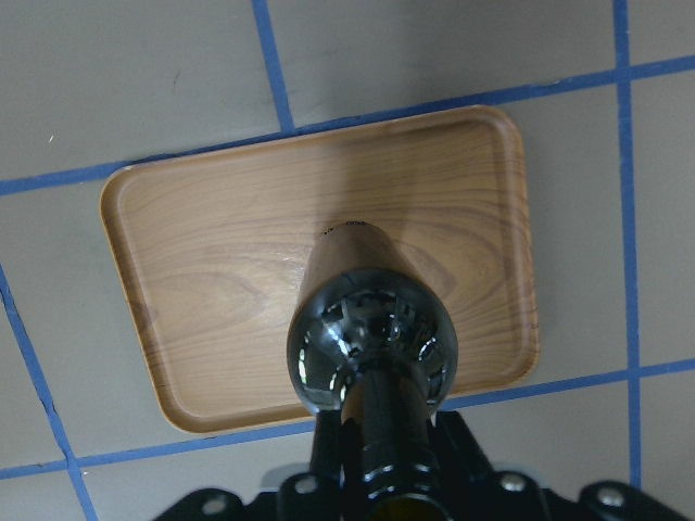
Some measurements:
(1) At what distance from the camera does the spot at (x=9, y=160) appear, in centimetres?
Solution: 36.7
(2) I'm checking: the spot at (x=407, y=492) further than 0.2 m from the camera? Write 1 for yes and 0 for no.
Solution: 0
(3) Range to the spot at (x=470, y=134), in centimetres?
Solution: 36.7
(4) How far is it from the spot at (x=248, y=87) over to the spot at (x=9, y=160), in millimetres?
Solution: 184
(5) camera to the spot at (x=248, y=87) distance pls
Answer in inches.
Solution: 14.1
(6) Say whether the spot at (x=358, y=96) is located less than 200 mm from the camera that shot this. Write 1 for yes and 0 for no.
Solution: 0
